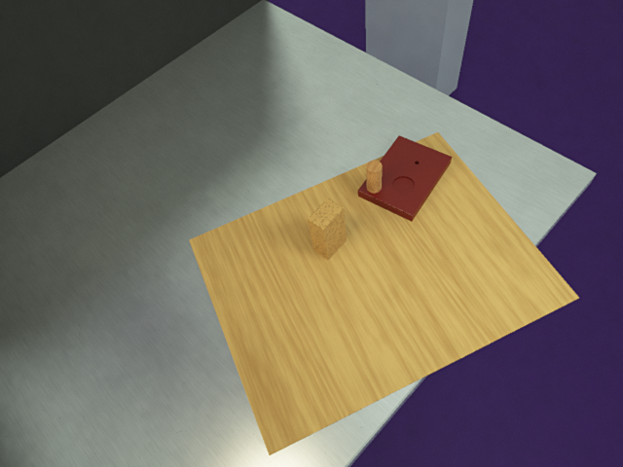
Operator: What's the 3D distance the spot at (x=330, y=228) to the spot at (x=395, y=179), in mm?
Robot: 156
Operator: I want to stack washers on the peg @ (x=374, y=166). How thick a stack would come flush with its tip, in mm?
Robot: 47
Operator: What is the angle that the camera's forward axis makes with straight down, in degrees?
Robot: 32
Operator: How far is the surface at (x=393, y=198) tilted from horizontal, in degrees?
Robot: 0
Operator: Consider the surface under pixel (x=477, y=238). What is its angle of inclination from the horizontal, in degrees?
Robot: 0
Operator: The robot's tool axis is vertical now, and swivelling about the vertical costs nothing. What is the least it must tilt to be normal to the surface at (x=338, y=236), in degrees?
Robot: 90
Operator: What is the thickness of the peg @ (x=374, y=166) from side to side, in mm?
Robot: 21
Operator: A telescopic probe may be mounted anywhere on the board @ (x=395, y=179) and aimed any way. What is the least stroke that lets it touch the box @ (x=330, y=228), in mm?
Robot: 70
